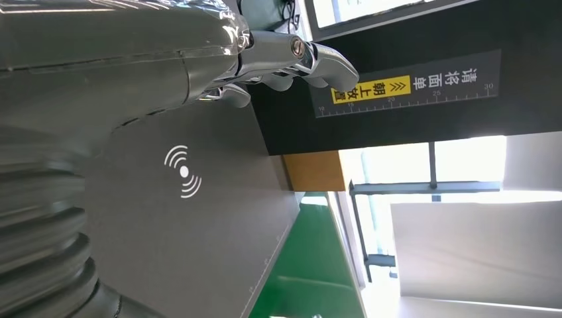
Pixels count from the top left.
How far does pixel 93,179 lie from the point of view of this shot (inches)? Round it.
That's 8 inches.
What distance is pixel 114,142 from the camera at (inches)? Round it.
It's roughly 9 inches from the lens.
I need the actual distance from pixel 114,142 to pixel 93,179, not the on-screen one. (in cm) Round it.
3 centimetres or so.
